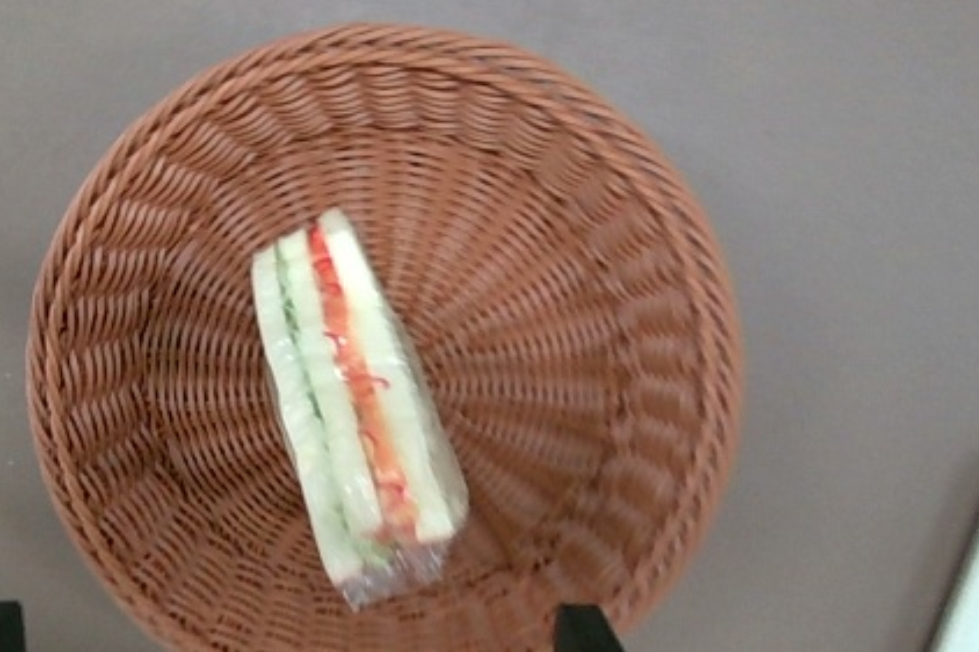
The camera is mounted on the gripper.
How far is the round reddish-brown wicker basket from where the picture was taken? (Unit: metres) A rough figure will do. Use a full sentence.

The scene depth at the round reddish-brown wicker basket is 0.40 metres.

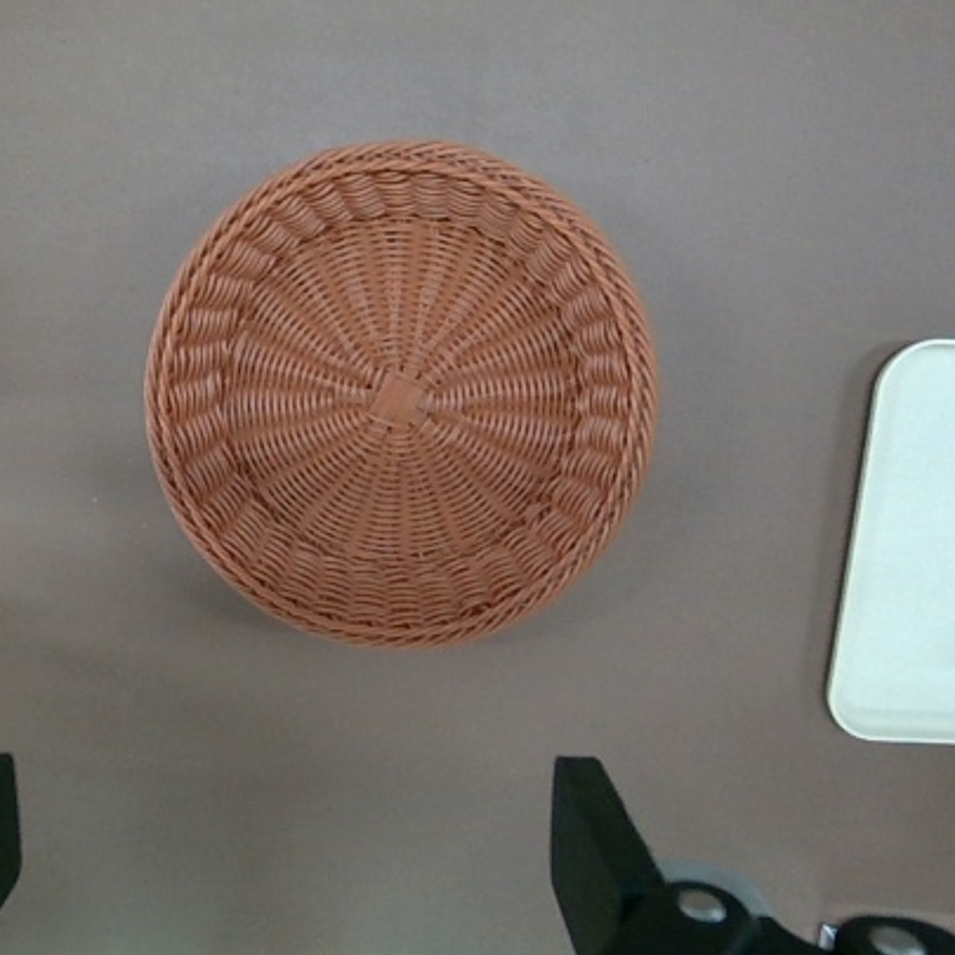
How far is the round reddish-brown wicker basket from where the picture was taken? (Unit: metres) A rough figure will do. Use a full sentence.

The scene depth at the round reddish-brown wicker basket is 0.56 metres.

